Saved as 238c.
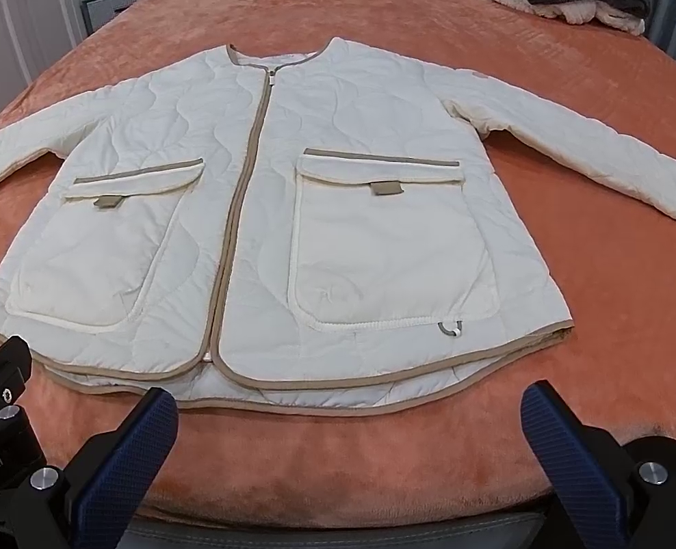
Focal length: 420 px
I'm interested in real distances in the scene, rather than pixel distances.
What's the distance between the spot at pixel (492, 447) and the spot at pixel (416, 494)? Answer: ~6.0 cm
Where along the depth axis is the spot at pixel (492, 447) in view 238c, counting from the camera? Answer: ~25.6 cm
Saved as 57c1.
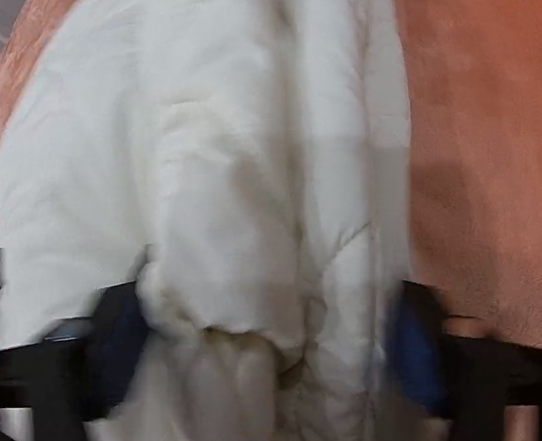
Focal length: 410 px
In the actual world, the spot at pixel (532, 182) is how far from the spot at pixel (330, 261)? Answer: ~7.8 cm
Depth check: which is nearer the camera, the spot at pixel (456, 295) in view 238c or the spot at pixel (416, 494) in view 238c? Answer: the spot at pixel (416, 494) in view 238c
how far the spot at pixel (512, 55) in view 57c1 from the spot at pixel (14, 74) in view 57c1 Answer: ~74.9 cm
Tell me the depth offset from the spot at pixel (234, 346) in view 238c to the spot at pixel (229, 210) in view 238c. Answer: ~8.9 cm
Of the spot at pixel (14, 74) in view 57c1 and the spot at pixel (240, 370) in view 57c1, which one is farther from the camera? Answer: the spot at pixel (14, 74) in view 57c1
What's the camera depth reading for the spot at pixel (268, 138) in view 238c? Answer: ~45.3 cm
